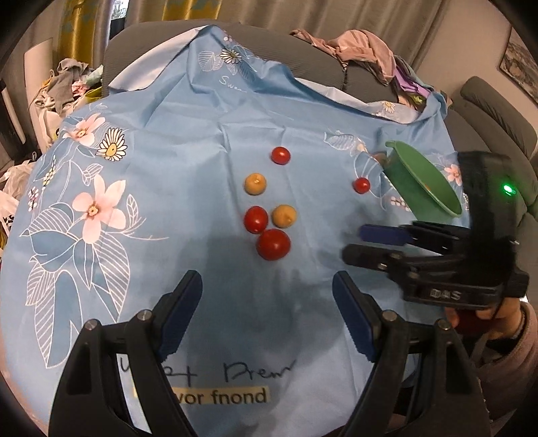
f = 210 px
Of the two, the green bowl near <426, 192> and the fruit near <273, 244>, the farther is the green bowl.
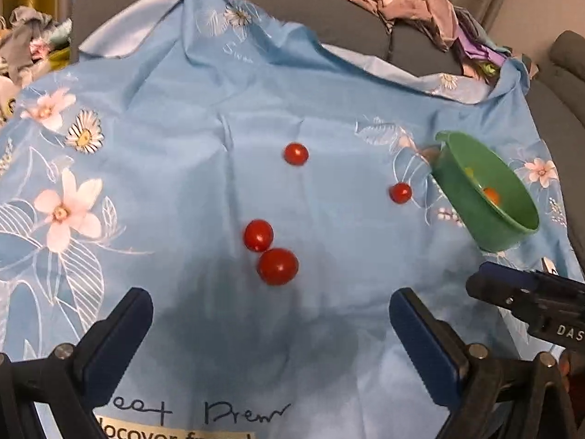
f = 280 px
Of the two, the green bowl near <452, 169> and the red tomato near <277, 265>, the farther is the green bowl.
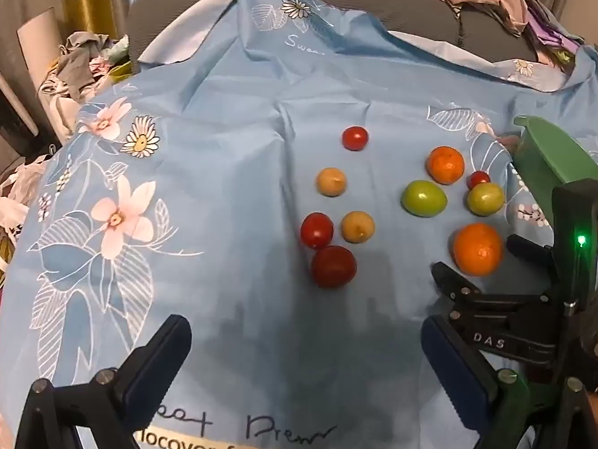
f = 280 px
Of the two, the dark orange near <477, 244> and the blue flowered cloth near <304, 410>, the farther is the dark orange.
